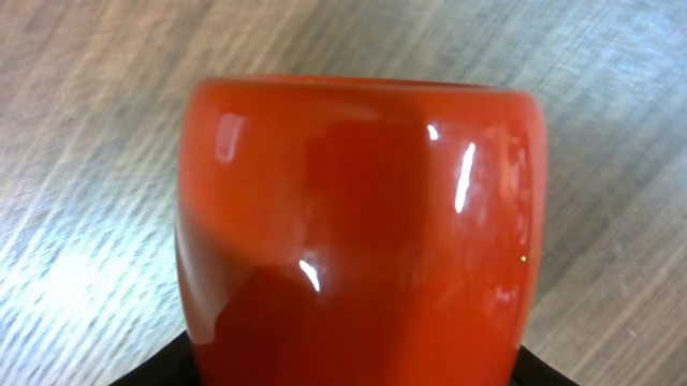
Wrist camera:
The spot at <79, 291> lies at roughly 3.7 in from the camera.
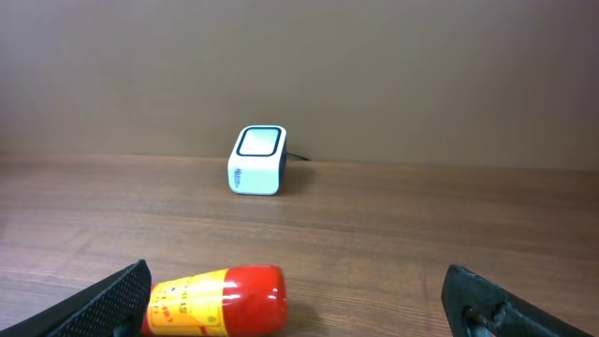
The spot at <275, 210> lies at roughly 18.9 in from the camera.
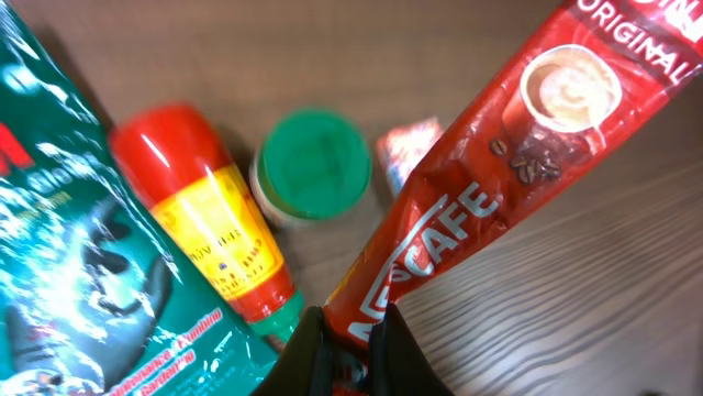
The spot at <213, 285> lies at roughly 8.7 in from the camera.
